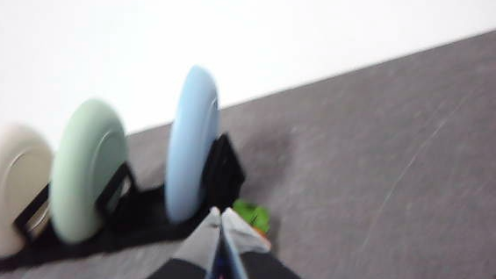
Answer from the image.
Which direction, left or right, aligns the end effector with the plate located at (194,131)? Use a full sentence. For alignment with the plate located at (194,131), the direction of travel is left.
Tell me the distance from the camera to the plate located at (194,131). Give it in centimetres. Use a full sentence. The camera sees the plate located at (194,131) at a depth of 40.0 cm.
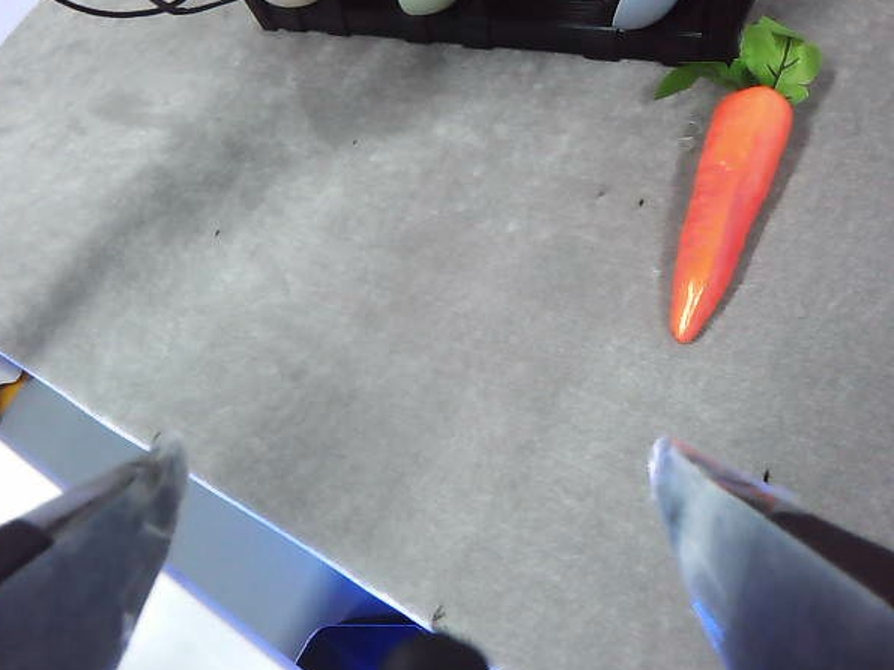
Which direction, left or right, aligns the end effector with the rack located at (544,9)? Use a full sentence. For alignment with the rack, the direction of travel is right.
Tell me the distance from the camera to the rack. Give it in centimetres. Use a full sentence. The camera sees the rack at a depth of 47.0 cm.
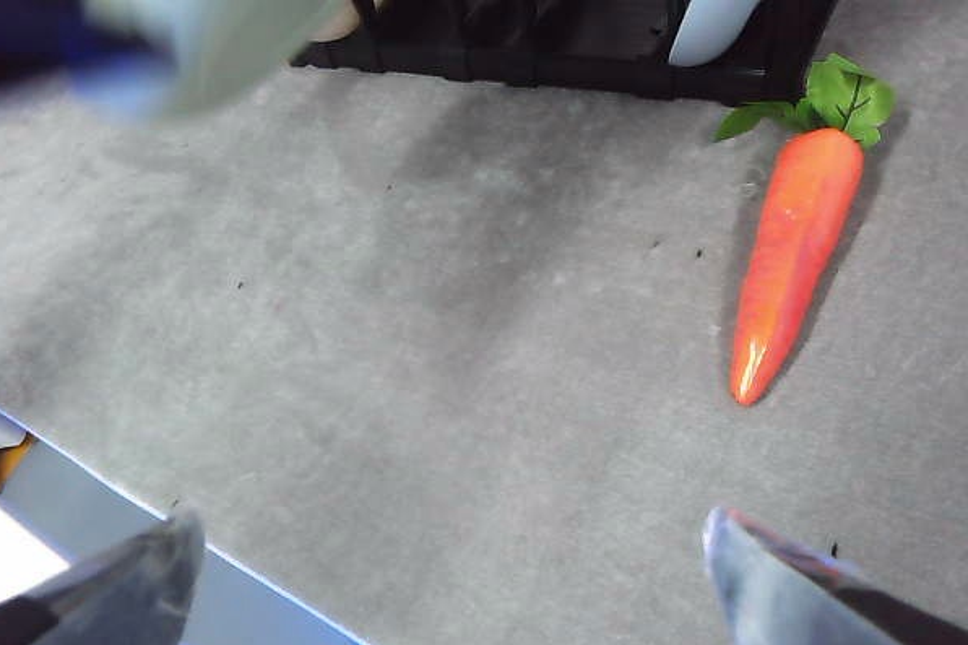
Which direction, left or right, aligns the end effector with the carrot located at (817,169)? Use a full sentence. For alignment with the carrot located at (817,169), the direction of travel is right.
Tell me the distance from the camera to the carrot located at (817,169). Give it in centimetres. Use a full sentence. The camera sees the carrot located at (817,169) at a depth of 34.4 cm.
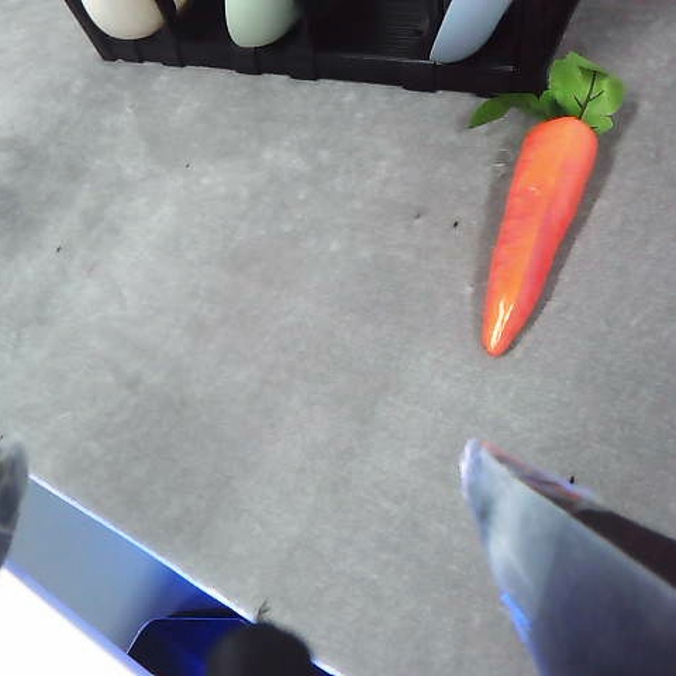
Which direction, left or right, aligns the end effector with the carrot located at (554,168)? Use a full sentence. For alignment with the carrot located at (554,168), the direction of travel is right.
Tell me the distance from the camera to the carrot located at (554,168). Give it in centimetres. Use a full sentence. The camera sees the carrot located at (554,168) at a depth of 34.2 cm.
